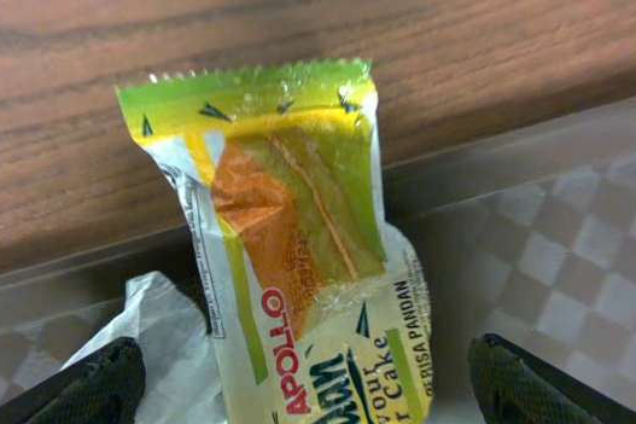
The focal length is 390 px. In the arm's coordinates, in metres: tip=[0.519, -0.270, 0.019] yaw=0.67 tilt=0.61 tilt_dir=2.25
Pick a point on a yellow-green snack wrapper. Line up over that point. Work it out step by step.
Yellow-green snack wrapper: at (291, 243)
Spot straight below the gripper: (300, 357)
Error right in the image ≈ -0.002 m
Error up in the image ≈ 0.026 m
Image right, in the arm's axes = (cos(yaw), sin(yaw)) = (cos(0.67), sin(0.67)) = (0.784, 0.621)
Image up, in the arm's axes = (-sin(yaw), cos(yaw)) = (-0.621, 0.784)
Move = error right × image right + error up × image up = -0.002 × (0.784, 0.621) + 0.026 × (-0.621, 0.784) = (-0.018, 0.019) m
Target = tip + move = (0.519, -0.270) + (-0.018, 0.019) = (0.501, -0.251) m
Distance to move = √((-0.018)² + 0.019²) = 0.026 m
Lined up already (within 0.02 m)? 0.026 ≥ 0.02, so no
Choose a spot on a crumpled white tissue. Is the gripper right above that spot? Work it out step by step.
Crumpled white tissue: at (158, 344)
Spot straight below the gripper: (300, 357)
Error right in the image ≈ -0.034 m
Error up in the image ≈ 0.002 m
Image right, in the arm's axes = (cos(yaw), sin(yaw)) = (cos(0.67), sin(0.67)) = (0.784, 0.621)
Image up, in the arm's axes = (-sin(yaw), cos(yaw)) = (-0.621, 0.784)
Move = error right × image right + error up × image up = -0.034 × (0.784, 0.621) + 0.002 × (-0.621, 0.784) = (-0.028, -0.020) m
Target = tip + move = (0.519, -0.270) + (-0.028, -0.020) = (0.491, -0.290) m
Distance to move = √((-0.028)² + (-0.020)²) = 0.034 m
Lined up (within 0.02 m)? 0.034 ≥ 0.02, so no
